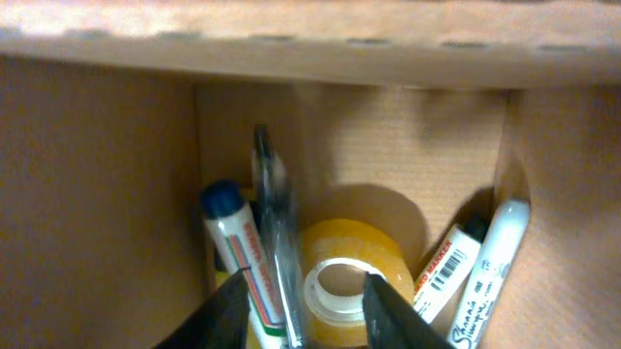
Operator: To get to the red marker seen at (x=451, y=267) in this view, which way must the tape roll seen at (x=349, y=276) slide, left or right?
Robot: right
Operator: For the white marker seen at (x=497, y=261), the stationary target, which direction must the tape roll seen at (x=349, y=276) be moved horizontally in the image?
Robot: right
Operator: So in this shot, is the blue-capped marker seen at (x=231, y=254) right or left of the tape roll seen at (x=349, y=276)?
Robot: left
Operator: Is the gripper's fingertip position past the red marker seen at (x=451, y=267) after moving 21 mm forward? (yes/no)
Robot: no
